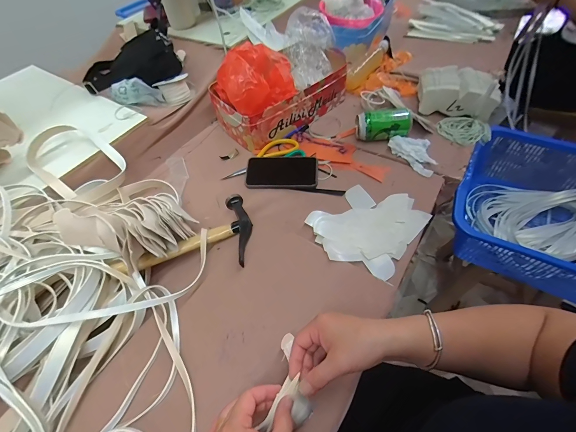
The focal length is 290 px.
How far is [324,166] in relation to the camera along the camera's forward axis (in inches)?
25.12

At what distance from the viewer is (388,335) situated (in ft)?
0.999

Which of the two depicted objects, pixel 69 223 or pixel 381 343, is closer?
pixel 381 343

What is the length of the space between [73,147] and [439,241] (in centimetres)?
128.9

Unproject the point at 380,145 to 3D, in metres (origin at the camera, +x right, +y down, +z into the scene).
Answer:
(0.208, -0.158, 0.652)

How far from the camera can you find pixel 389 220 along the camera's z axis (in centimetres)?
54.3

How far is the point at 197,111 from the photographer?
876mm

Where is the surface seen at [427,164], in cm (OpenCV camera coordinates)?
(29.0, -10.6, 60.3)

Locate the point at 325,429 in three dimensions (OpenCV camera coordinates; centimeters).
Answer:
(4.6, 26.0, 35.2)

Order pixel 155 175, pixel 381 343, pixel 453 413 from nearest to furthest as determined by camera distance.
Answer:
pixel 381 343, pixel 453 413, pixel 155 175

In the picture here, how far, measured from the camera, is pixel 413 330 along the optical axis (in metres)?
0.315

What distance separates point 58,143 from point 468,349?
81.3 cm

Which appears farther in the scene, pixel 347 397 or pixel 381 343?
pixel 347 397

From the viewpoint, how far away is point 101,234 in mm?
440

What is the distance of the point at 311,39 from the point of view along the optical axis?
2.427 ft

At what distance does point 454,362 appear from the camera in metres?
0.337

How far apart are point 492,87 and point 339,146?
0.317 m

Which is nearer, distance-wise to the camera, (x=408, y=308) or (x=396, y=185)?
(x=396, y=185)

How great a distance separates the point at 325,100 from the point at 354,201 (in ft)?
0.966

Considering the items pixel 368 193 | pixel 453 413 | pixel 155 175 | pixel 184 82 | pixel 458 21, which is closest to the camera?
pixel 453 413

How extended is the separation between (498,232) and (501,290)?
0.382m

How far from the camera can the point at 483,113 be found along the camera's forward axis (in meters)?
0.622

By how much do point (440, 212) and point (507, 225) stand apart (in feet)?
1.923
